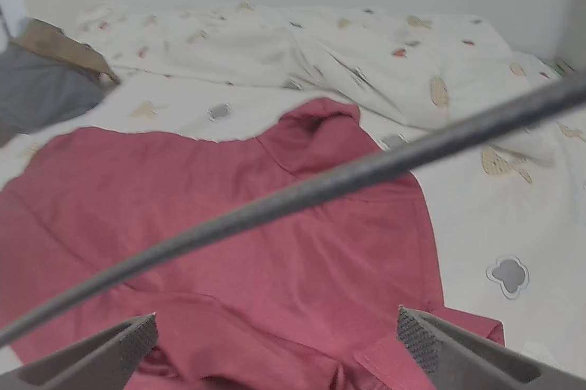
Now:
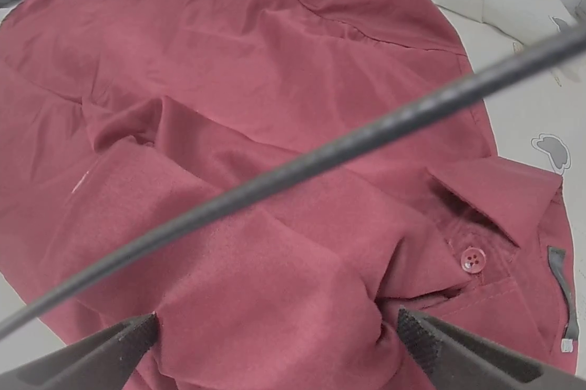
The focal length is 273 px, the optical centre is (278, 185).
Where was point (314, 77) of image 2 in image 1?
[282, 259]
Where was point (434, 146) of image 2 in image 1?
[375, 316]
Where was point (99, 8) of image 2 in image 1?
[113, 168]
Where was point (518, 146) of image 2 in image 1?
[469, 285]
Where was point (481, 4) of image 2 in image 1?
[447, 120]
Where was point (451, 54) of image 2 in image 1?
[407, 202]
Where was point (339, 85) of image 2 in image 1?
[301, 267]
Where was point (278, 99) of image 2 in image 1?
[253, 286]
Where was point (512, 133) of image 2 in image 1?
[465, 270]
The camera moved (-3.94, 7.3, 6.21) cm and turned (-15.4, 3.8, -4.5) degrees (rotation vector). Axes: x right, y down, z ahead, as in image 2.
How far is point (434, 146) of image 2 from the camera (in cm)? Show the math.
Match in image 1: (375, 316)
Lens distortion: too large to triangulate
Estimated depth ≈ 14.7 cm
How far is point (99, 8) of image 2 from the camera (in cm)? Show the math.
Match in image 1: (113, 168)
Lens distortion: too large to triangulate
Estimated depth ≈ 24.2 cm
